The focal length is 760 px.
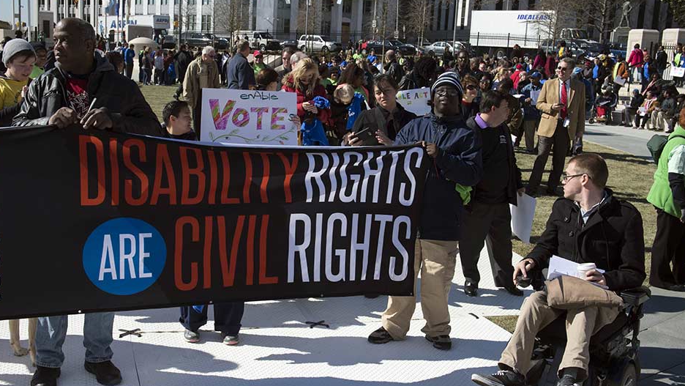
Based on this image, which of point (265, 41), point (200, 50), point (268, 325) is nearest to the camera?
point (268, 325)

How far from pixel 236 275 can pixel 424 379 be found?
61.3 inches

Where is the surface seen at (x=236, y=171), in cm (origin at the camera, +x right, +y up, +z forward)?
(-66, 13, 471)

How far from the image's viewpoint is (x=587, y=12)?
5357cm

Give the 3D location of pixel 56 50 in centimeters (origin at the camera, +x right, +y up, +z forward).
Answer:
(-180, 89, 472)

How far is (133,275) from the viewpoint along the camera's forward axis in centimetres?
454

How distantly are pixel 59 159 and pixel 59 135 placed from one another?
5.3 inches

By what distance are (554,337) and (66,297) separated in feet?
9.70

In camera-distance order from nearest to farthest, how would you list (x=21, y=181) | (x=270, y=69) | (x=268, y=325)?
(x=21, y=181), (x=268, y=325), (x=270, y=69)

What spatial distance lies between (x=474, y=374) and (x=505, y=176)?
2630mm

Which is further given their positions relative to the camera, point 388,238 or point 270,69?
point 270,69

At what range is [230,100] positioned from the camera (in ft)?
24.4

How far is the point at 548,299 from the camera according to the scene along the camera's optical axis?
461 centimetres

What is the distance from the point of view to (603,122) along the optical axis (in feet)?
80.4

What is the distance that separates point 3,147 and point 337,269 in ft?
7.22

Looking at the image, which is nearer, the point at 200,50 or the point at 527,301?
the point at 527,301

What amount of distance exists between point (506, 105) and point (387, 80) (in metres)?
1.09

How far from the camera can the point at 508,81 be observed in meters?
8.44

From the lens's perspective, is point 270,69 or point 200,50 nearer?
point 270,69

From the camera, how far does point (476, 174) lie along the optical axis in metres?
5.51

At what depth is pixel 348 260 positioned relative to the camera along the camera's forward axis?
5.08 metres

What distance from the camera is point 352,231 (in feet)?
16.6

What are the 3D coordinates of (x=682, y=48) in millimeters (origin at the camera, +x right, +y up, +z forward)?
(15170, 6434, 34272)
